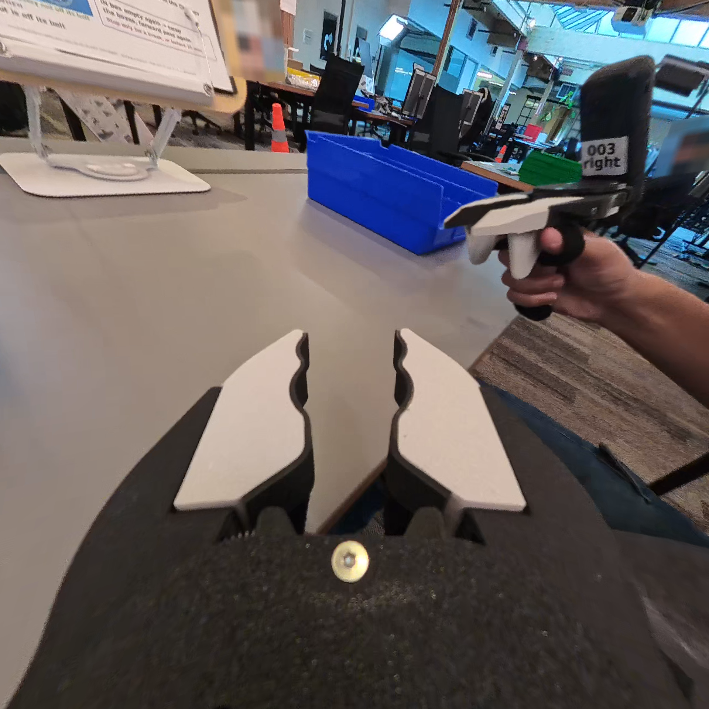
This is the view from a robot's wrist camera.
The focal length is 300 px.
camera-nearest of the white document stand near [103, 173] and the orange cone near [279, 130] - The white document stand
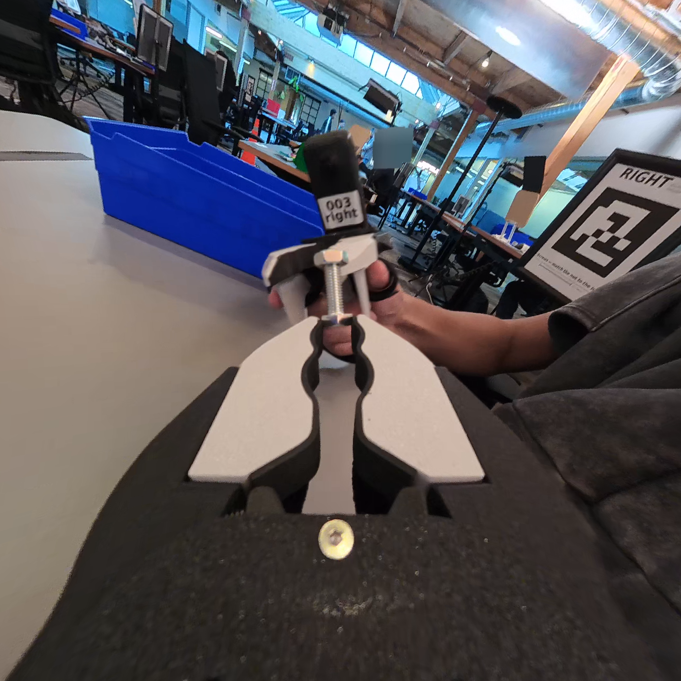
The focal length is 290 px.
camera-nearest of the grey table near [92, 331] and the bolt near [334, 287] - The bolt
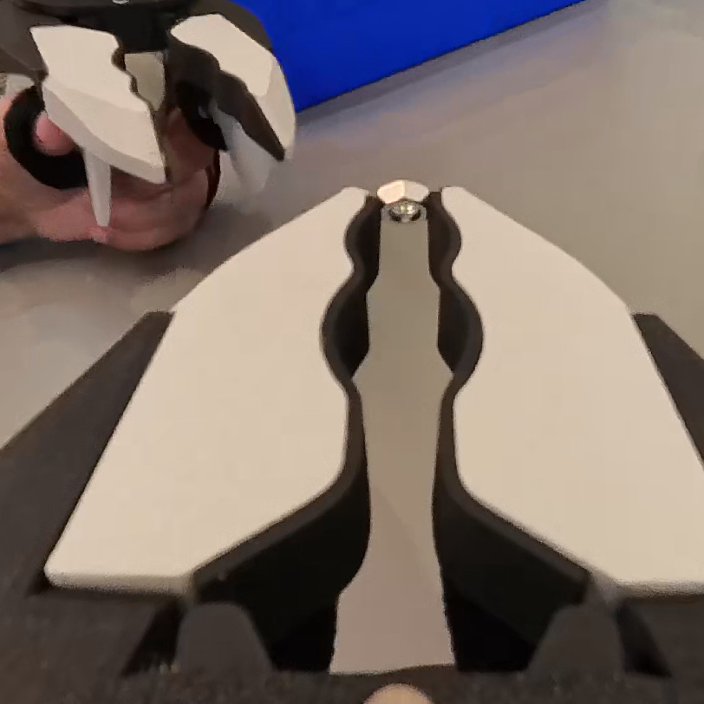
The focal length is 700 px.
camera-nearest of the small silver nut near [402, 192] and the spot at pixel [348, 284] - The spot at pixel [348, 284]
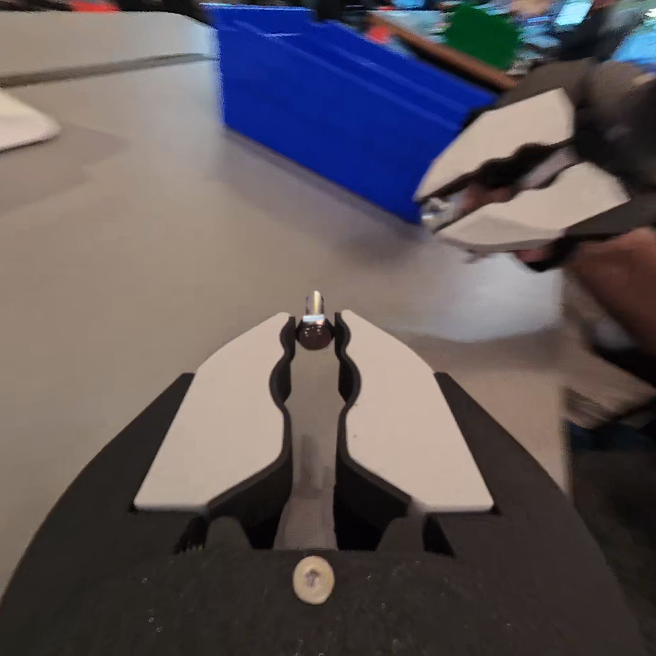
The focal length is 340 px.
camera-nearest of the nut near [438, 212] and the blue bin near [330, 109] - The nut
